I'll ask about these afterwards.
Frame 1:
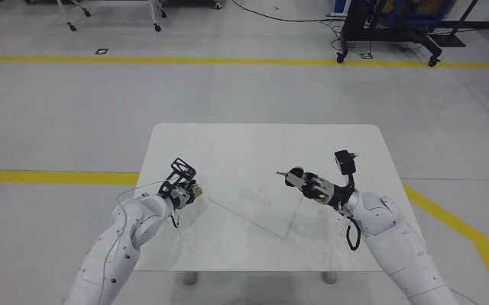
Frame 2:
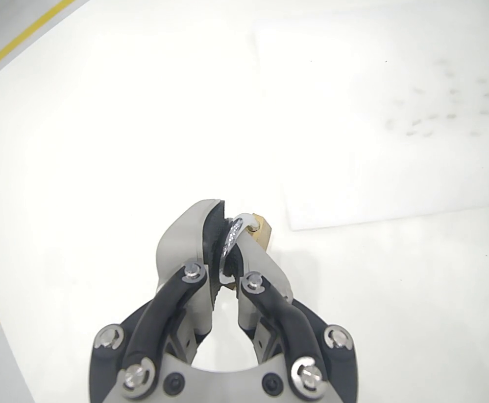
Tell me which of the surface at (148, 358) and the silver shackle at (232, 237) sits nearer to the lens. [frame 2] the surface at (148, 358)
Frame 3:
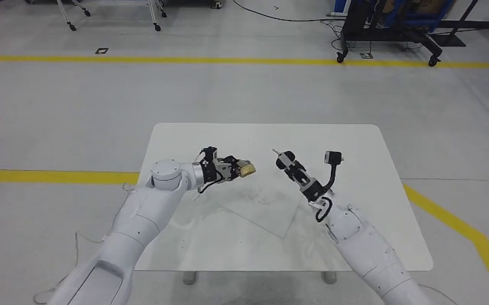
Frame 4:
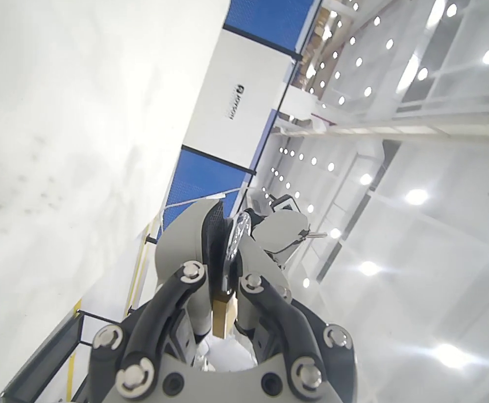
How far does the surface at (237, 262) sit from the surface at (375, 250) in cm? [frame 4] 539.5 cm
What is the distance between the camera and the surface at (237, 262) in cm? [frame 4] 11.2 cm
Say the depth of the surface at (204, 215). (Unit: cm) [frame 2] 10.7 cm
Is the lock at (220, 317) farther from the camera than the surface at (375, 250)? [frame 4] no
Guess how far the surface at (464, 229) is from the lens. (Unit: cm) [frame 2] 17.8 cm
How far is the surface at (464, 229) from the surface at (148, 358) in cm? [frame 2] 22.8 cm
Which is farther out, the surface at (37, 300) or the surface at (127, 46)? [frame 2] the surface at (127, 46)
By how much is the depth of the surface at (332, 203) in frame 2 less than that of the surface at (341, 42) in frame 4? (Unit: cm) 644.4 cm
